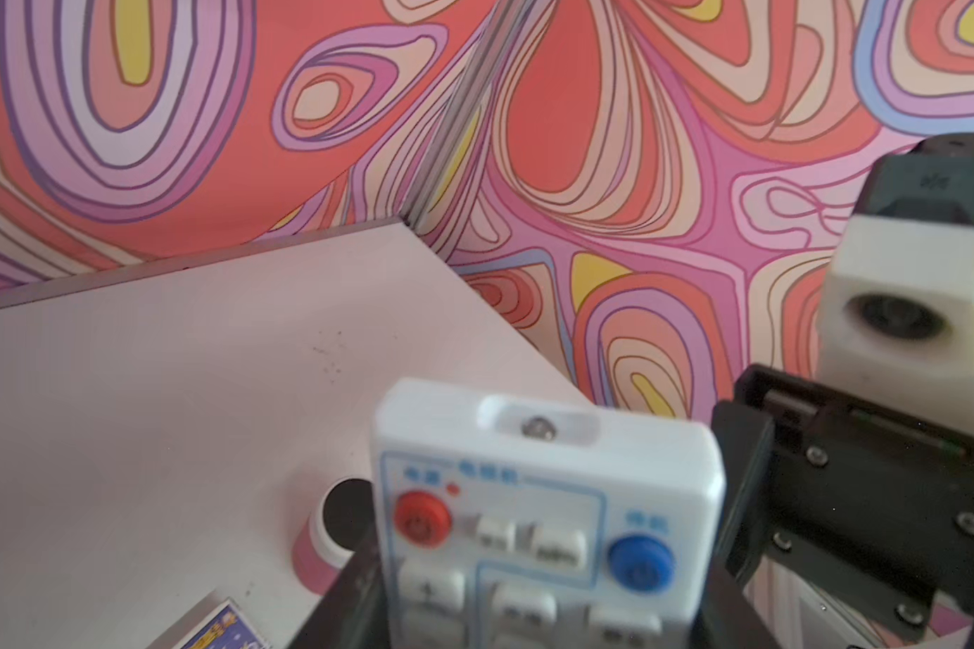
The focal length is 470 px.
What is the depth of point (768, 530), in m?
0.183
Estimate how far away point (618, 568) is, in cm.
6.3
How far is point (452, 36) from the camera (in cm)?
69.2
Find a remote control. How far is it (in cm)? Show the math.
Pixel: (547, 511)
Endpoints: (379, 538), (712, 538)
Span in pixels = 712 - 379 = 333 px
True span ~ 4.7 cm
Distance from the camera = focal length * true span / span in pixels = 470 * 4.7 / 333 = 6.6 cm
